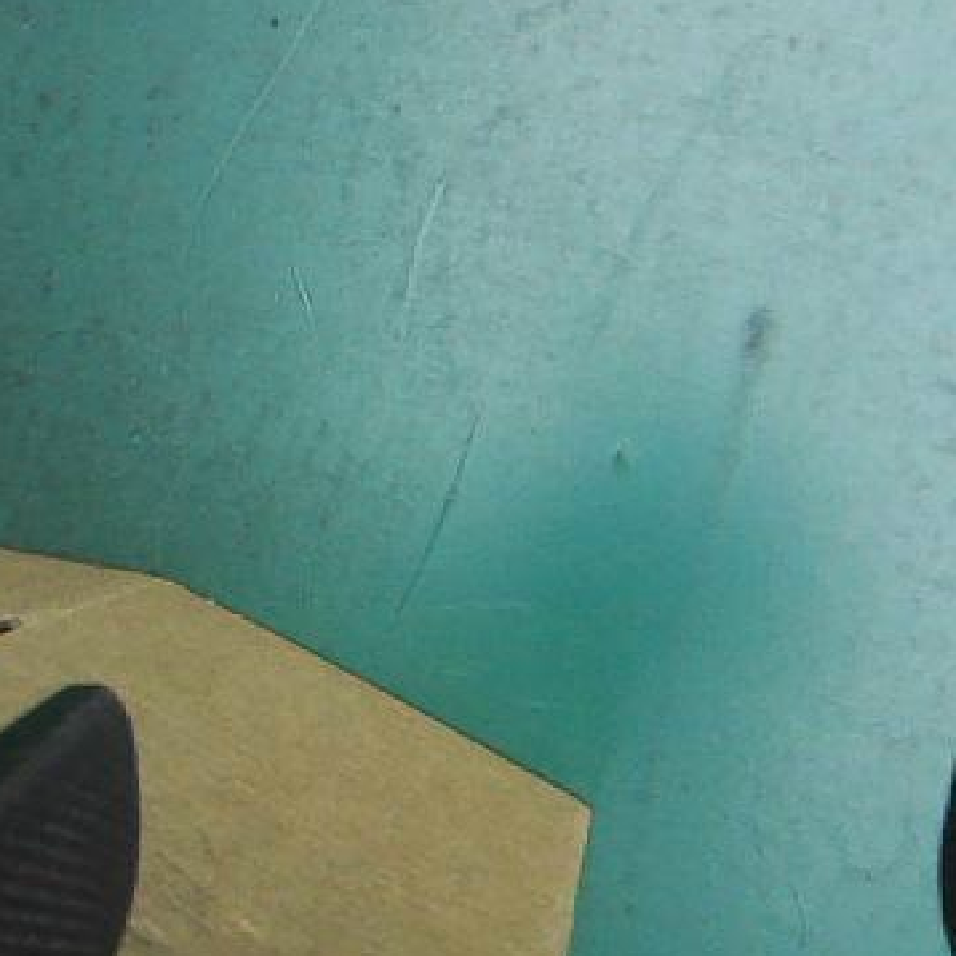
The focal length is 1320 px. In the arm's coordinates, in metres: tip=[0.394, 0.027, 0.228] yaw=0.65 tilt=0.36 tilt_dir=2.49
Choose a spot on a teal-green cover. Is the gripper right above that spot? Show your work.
Teal-green cover: at (799, 263)
Where the gripper would land: (605, 587)
Error right in the image ≈ 0.039 m
Error up in the image ≈ 0.067 m
Image right, in the arm's axes = (cos(yaw), sin(yaw)) = (cos(0.65), sin(0.65)) = (0.796, 0.605)
Image up, in the arm's axes = (-sin(yaw), cos(yaw)) = (-0.605, 0.796)
Move = error right × image right + error up × image up = 0.039 × (0.796, 0.605) + 0.067 × (-0.605, 0.796) = (-0.009, 0.077) m
Goal = tip + move = (0.394, 0.027) + (-0.009, 0.077) = (0.385, 0.104) m
Distance to move = √((-0.009)² + 0.077²) = 0.078 m
Lined up (within 0.02 m)? 0.078 ≥ 0.02, so no
